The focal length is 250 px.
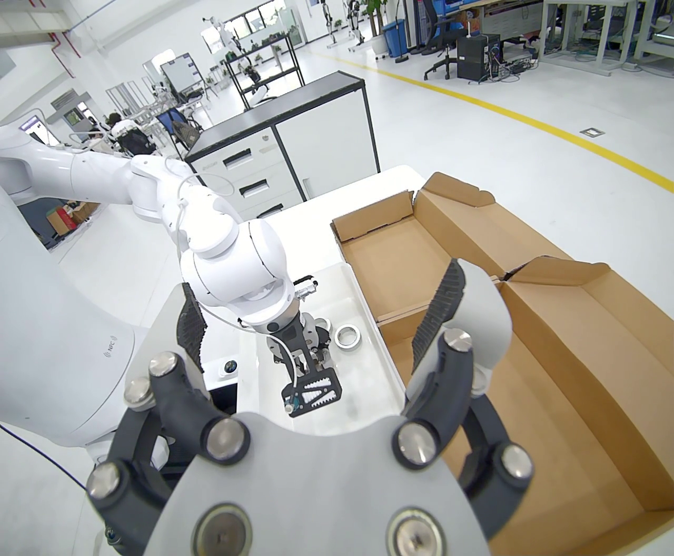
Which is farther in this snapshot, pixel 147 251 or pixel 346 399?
pixel 147 251

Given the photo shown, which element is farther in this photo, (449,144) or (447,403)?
(449,144)

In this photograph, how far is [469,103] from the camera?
254.4cm

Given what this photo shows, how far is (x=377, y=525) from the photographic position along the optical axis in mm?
48

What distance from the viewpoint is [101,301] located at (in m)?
2.185

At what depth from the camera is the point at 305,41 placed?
218.19 inches

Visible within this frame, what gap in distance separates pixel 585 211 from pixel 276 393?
1.821 meters

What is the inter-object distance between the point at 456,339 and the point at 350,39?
24.827ft

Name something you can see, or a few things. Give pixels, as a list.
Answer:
- ring (347, 335)
- tray (363, 311)

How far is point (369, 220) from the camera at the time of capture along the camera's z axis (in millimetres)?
644

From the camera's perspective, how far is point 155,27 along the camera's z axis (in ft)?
15.720

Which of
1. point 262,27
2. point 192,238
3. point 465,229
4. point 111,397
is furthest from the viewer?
point 262,27

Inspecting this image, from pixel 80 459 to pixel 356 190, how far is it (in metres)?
1.966

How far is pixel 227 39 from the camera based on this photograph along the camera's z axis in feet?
11.830

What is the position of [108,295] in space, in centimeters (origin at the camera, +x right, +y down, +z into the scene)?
(-191.2, 24.4, 221.8)

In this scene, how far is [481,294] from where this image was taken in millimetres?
82

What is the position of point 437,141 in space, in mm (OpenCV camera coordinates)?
(1029, -1149, 2261)

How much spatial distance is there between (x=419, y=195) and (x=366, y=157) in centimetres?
54.4
